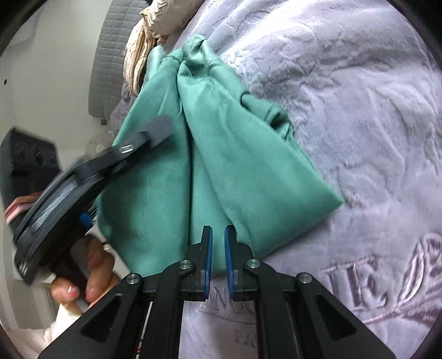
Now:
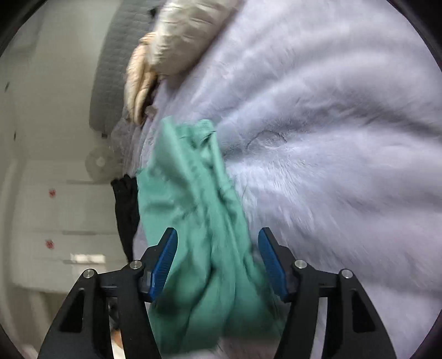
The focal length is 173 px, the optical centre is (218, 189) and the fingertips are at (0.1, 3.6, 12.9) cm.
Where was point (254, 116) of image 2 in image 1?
[241, 8]
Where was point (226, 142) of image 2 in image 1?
[219, 38]
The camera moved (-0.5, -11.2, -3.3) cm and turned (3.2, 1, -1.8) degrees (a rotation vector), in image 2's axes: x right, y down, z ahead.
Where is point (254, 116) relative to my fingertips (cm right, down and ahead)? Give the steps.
Same point in image 1: (241, 8)
Lens distortion: too large to triangulate
Estimated depth ~ 14.7 cm
Right of the camera ~ 3.3 cm
Down from the camera ~ -6.7 cm
Offset = (right, down, depth) - fingertips = (3.3, -6.7, 14.7) - (0.1, 3.6, 12.9) = (3.2, -10.3, 1.8) cm
Would closing now pinch that exact spot? no
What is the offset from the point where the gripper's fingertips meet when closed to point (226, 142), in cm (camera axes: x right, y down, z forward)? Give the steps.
Same point in image 1: (219, 38)
Lens distortion: too large to triangulate
Estimated depth ~ 18.0 cm
Right of the camera = (x - centre x) * depth / focal length = (226 - 218) * 18.0 / 173 = 0.8 cm
Down from the camera = (y - centre y) * depth / focal length = (142 - 189) * 18.0 / 173 = -4.9 cm
Offset = (right, down, depth) - fingertips = (0.8, -4.9, 18.0) - (0.1, 3.6, 12.9) = (0.7, -8.5, 5.1) cm
Would closing now pinch that exact spot? no
